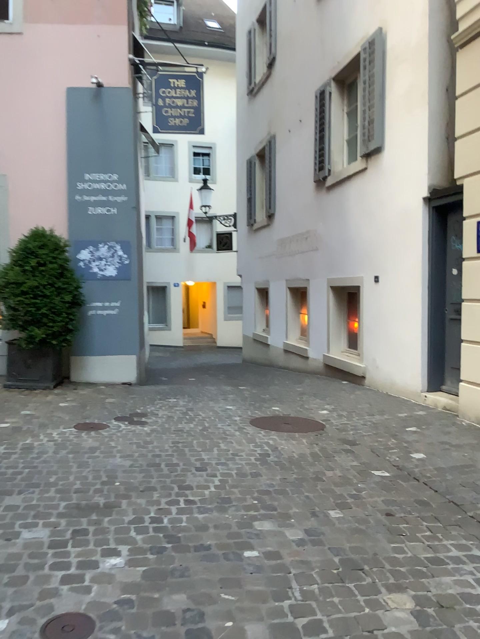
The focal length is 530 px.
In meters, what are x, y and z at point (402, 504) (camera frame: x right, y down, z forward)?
(0.94, 1.10, 3.04)

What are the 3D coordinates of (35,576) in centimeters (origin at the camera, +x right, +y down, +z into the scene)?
(-83, 107, 214)

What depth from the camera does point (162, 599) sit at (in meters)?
2.03

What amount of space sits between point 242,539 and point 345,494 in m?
0.86

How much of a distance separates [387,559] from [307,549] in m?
0.36

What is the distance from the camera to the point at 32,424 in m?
4.51

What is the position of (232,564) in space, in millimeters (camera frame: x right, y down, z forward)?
(-28, 1100, 2311)

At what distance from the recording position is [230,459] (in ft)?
12.3

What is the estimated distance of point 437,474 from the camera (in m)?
3.53

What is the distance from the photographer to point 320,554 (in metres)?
2.44

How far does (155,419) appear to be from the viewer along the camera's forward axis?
491 centimetres

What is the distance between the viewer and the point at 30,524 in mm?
2602

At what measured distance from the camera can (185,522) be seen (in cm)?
270

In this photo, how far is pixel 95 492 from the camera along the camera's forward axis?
3018 mm
